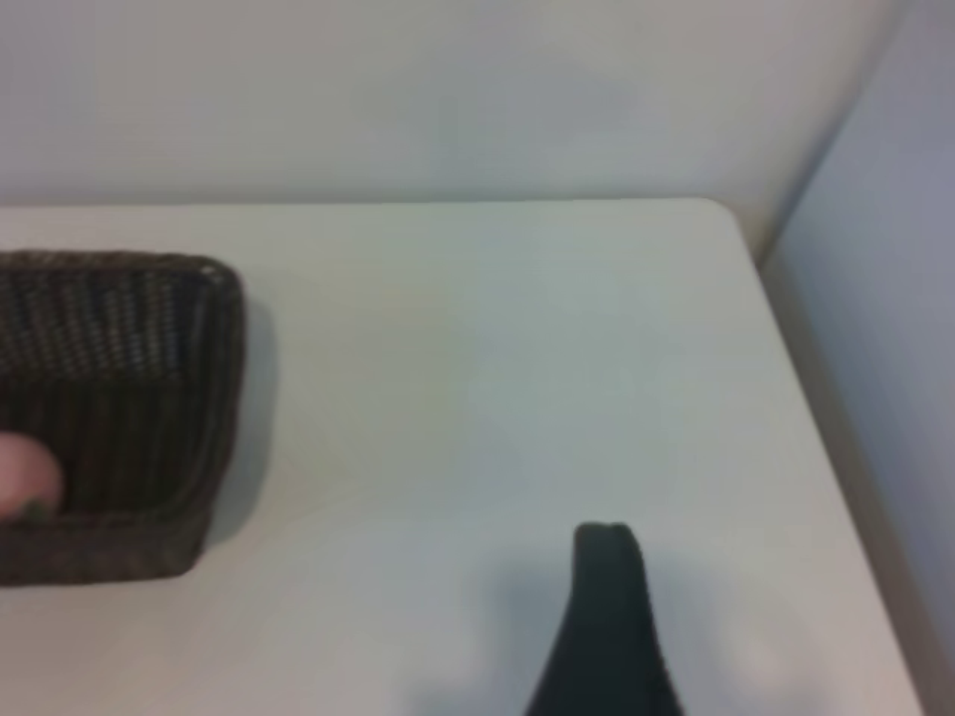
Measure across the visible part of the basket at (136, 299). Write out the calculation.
Physical size ≈ 21.3 cm
Edge pixels: (123, 252), (123, 581)
Size in pixels = 581 - 252 = 329 px
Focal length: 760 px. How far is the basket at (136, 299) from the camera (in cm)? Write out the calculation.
Distance = focal length × physical size / size in pixels = 760 × 21.3 / 329 = 49.2 cm
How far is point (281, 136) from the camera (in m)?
0.646
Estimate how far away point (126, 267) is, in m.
0.511
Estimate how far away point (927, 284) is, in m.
0.557
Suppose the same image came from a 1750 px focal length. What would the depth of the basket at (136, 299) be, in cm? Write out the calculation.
Distance = focal length × physical size / size in pixels = 1750 × 21.3 / 329 = 113.3 cm
